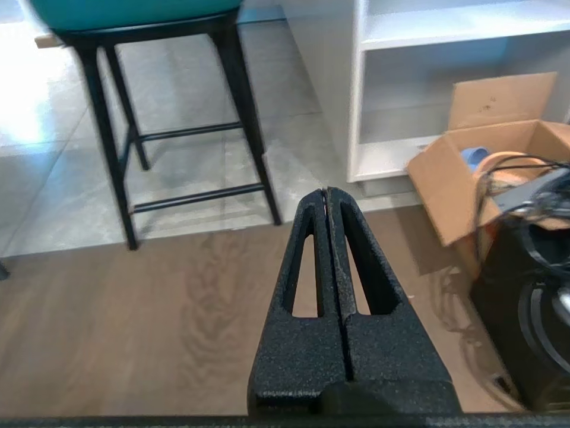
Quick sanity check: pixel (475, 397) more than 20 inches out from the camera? Yes.
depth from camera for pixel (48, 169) Close to 53.0 inches.
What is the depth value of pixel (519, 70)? 42.9 inches from the camera.
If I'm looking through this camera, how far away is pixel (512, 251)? Close to 26.1 inches.
